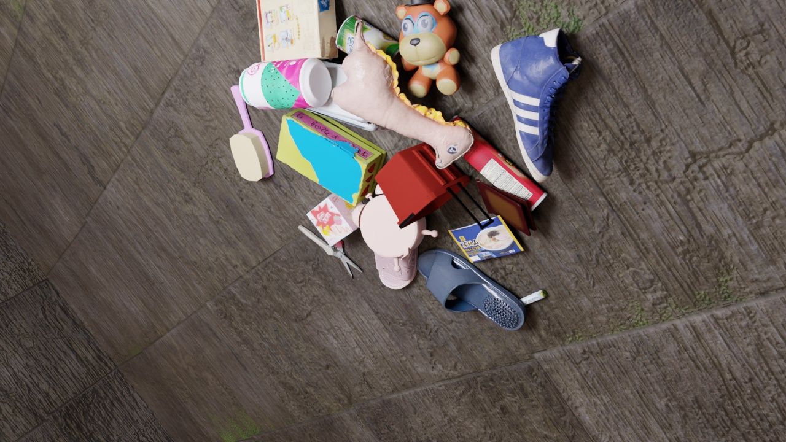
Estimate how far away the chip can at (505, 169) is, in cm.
101.3
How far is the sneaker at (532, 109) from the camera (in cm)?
88.8
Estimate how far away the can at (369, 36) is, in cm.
102.6
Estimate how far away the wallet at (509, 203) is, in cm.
102.2
